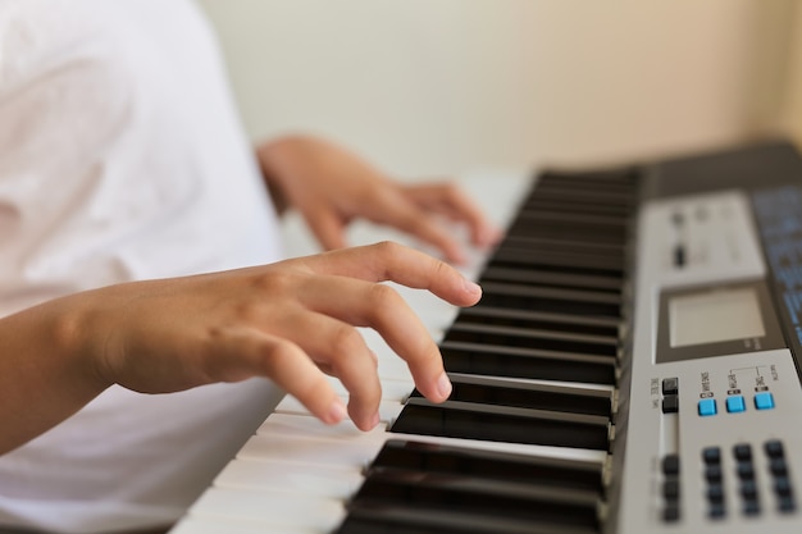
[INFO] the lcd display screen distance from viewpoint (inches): 21.6
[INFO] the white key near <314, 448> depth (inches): 18.2
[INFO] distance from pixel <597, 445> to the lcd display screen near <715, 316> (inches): 4.6
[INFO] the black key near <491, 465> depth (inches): 17.5
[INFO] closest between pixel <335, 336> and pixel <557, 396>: pixel <335, 336>
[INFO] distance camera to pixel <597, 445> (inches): 18.1
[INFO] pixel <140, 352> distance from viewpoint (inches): 17.0
